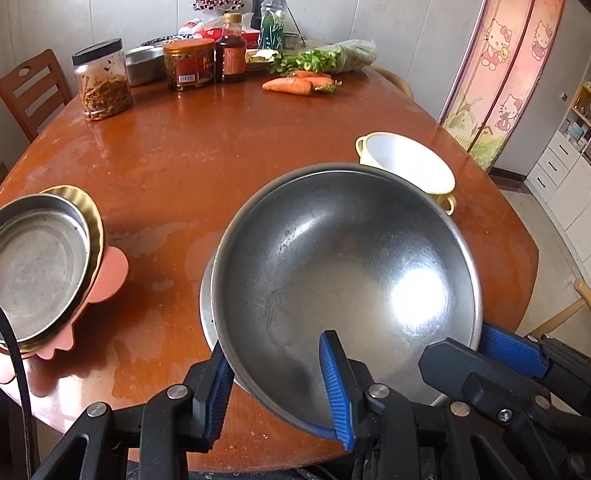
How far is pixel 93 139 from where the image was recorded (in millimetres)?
328

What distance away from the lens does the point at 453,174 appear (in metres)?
0.383

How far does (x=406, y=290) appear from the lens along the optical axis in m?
0.137

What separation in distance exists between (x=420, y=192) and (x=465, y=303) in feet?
0.192

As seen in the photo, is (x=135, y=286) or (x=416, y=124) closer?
(x=135, y=286)

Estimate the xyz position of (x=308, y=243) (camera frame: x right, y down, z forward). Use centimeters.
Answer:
(0.6, 0.2, 13.7)

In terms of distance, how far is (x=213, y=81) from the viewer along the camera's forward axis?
0.483 meters

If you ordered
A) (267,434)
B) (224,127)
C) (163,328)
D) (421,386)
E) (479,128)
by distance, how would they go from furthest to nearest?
(479,128) → (224,127) → (163,328) → (267,434) → (421,386)

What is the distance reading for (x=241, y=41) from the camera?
0.429 metres

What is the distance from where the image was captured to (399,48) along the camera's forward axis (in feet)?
3.744

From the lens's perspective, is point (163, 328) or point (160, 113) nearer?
point (163, 328)

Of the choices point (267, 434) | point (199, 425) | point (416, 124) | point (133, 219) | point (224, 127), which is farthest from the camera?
point (416, 124)

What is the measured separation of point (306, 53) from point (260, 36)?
19.2cm

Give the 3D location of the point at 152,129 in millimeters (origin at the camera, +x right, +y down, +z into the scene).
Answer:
(-206, -168, 347)

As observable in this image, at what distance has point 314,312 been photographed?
0.131 metres

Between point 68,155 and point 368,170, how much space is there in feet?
1.387

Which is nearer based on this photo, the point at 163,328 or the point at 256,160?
the point at 163,328

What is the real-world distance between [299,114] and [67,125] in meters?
0.439

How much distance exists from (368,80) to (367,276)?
69.4cm

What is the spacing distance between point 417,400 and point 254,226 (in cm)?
10.7

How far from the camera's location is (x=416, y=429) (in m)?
0.056

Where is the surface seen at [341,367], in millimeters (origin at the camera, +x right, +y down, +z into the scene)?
(17, 44, 88)

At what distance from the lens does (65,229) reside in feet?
0.595
